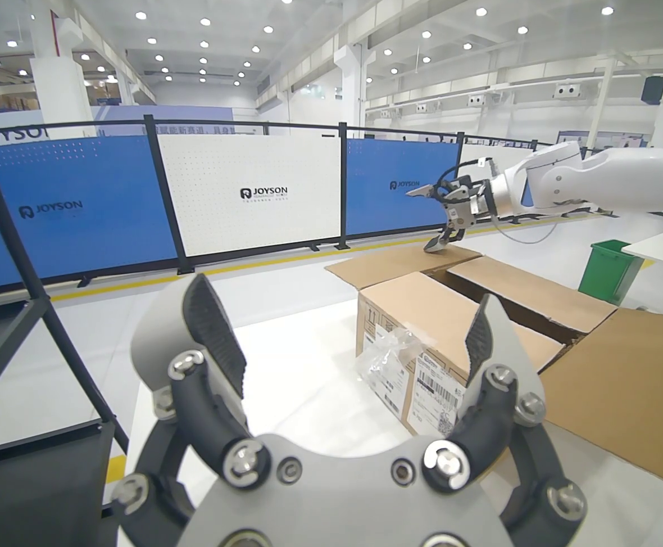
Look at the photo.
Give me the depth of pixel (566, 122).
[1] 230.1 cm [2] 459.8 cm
2
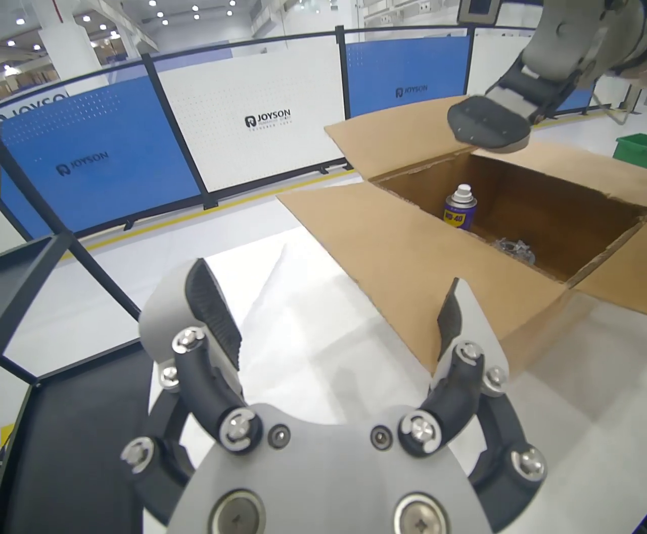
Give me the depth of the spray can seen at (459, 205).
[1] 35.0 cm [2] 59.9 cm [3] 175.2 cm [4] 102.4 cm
1
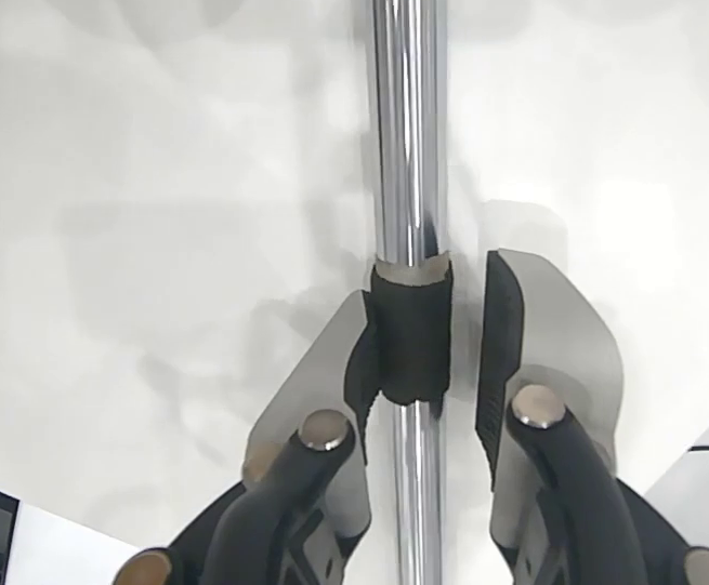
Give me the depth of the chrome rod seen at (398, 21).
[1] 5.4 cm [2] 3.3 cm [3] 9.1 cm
3
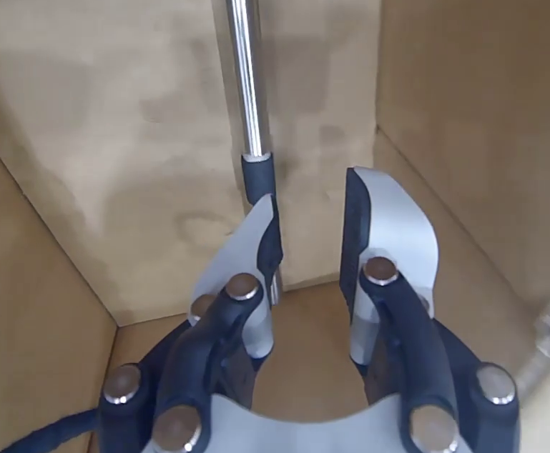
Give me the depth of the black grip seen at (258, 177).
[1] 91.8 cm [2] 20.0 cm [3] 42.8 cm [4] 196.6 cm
2
